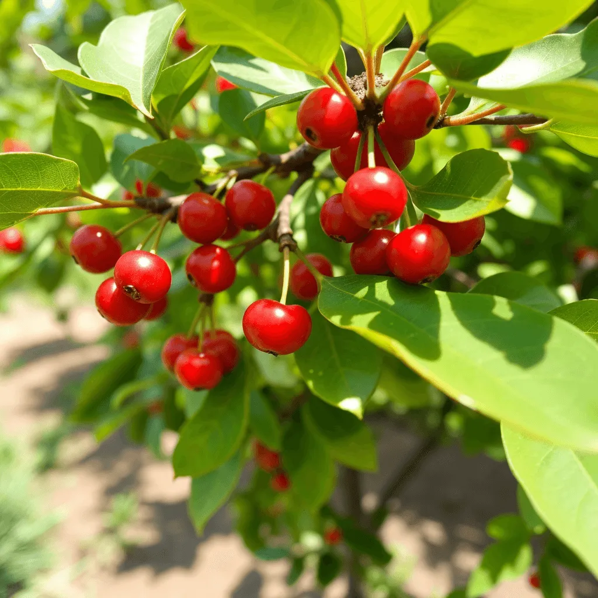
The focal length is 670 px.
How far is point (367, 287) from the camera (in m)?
0.143
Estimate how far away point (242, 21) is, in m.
0.123
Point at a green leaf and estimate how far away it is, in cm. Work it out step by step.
Pixel: (214, 427)
Edges: (178, 476), (245, 368)
Size in pixels = sqrt((245 - 178)**2 + (476 - 368)**2) = 127 px
True size ~ 3.7 cm
Depth = focal length * true size / size in pixels = 670 * 3.7 / 127 = 19.5 cm
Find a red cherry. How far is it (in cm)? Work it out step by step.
Pixel: (389, 142)
Edges: (330, 160), (414, 144)
Size in pixels = sqrt((414 - 330)**2 + (160 - 144)**2) = 86 px
True size ~ 1.9 cm
Depth = focal length * true size / size in pixels = 670 * 1.9 / 86 = 14.8 cm
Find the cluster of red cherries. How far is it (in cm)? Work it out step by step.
Pixel: (383, 184)
Edges: (329, 88), (423, 281)
Size in pixels = sqrt((423 - 329)**2 + (281 - 88)**2) = 215 px
True size ~ 4.4 cm
Depth = focal length * true size / size in pixels = 670 * 4.4 / 215 = 13.7 cm
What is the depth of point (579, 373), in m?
0.116
